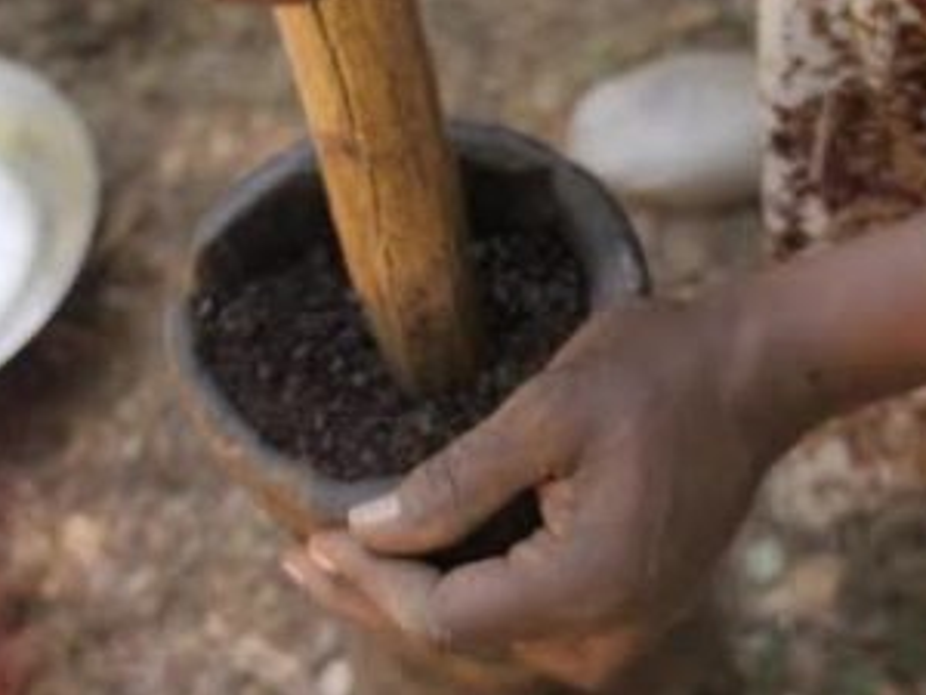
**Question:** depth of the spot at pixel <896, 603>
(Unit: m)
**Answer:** Depth: 1.38m.

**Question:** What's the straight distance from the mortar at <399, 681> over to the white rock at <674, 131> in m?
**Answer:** The distance is about 0.35m.

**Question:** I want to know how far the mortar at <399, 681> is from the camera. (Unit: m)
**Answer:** 1.22m, roughly.

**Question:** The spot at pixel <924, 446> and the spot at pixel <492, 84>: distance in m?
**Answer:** Approximately 0.31m.

